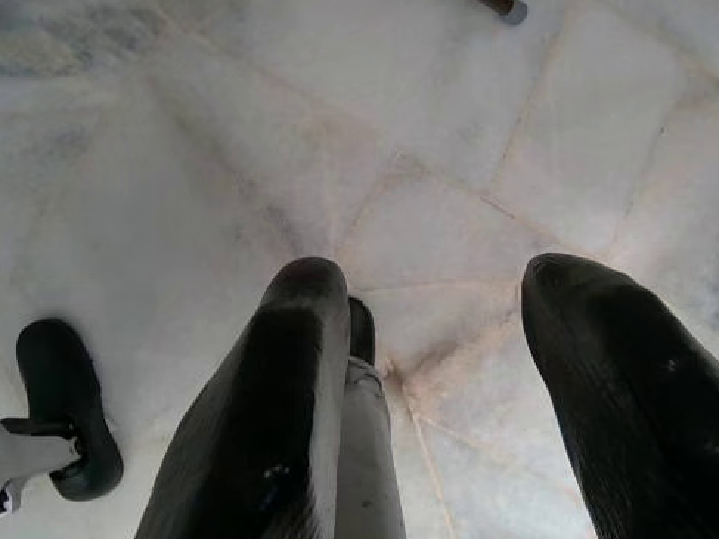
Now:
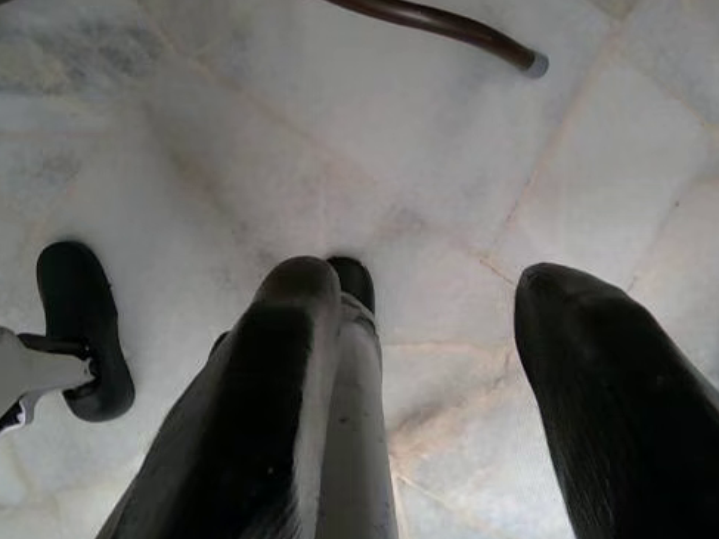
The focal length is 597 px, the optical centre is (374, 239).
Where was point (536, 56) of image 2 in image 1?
[515, 2]
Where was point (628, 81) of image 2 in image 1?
[603, 22]
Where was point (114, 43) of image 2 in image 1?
[118, 24]
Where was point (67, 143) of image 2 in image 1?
[77, 120]
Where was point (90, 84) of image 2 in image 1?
[97, 64]
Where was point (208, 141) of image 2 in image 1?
[212, 106]
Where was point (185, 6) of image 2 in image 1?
out of view
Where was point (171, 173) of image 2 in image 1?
[179, 139]
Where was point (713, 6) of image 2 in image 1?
out of view
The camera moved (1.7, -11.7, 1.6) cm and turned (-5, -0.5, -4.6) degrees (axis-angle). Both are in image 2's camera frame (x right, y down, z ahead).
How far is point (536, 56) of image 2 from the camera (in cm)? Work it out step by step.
In image 1: (515, 2)
Lens distortion: small
Corrected for the turn = (515, 2) rotated by (5, 0.5, 4.6) degrees = (548, -48)
Parallax in y = -48 - 56 = -104 px
Pixels from centre = -48 - 239 = -287 px
Depth = (focal length * move down - pixels from centre * move ahead) / parallax = (597 * (-11.7) - (-287) * 1.6) / (-104) = (-6984.9 - (-459.2)) / (-104) = -6525.7 / (-104) = 62.7 cm
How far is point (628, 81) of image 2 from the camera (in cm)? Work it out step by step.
In image 1: (603, 22)
Lens distortion: small
Corrected for the turn = (603, 22) rotated by (5, 0.5, 4.6) degrees = (637, -20)
Parallax in y = -20 - 81 = -101 px
Pixels from centre = -20 - 239 = -259 px
Depth = (focal length * move down - pixels from centre * move ahead) / parallax = (597 * (-11.7) - (-259) * 1.6) / (-101) = (-6984.9 - (-414.4)) / (-101) = -6570.5 / (-101) = 65.1 cm
